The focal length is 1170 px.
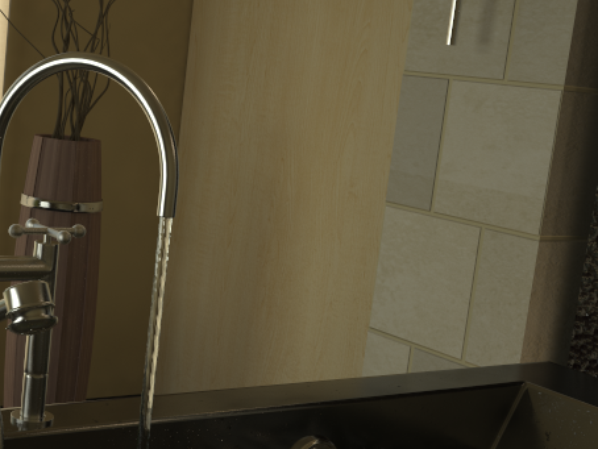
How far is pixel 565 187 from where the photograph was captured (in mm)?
2503

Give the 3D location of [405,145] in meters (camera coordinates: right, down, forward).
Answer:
(0.24, -0.18, 2.78)

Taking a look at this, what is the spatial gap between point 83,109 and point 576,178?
1276 mm

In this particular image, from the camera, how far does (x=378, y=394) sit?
1.76 m

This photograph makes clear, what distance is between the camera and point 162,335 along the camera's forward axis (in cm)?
416

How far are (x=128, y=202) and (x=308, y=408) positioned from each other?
2.45 meters

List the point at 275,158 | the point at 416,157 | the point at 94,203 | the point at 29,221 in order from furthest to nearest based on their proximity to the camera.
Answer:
the point at 275,158
the point at 94,203
the point at 416,157
the point at 29,221

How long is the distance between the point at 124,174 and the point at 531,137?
1828 millimetres

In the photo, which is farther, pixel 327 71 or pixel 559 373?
pixel 327 71

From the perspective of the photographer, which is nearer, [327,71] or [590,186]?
[590,186]

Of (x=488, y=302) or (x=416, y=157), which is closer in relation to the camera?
(x=488, y=302)

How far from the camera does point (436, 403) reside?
1.83 m

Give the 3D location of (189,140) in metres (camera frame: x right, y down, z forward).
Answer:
(-0.38, -0.29, 4.04)

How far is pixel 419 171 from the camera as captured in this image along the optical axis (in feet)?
9.01

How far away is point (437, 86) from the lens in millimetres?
2704

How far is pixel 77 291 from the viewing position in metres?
3.02

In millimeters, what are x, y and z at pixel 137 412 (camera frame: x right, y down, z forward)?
(-211, 247, 1513)

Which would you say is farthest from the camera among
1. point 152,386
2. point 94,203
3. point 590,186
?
point 94,203

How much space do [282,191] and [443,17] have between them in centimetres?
108

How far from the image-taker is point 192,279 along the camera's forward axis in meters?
4.02

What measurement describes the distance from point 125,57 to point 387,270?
1.50 metres

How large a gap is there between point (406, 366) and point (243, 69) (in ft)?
4.60

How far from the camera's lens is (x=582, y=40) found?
8.04ft
